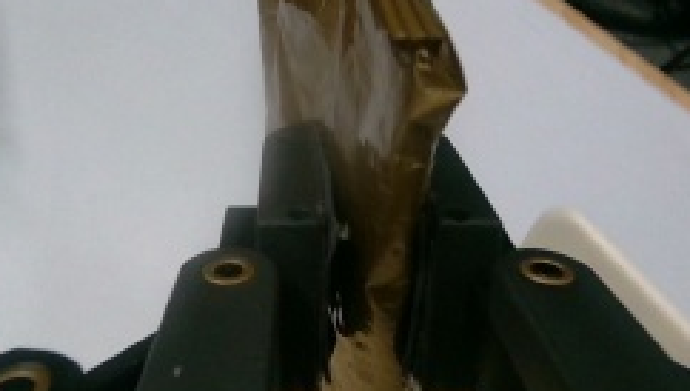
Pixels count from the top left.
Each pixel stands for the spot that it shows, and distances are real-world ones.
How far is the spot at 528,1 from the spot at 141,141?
roughly 290 millimeters
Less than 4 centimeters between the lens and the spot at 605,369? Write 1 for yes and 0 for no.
0
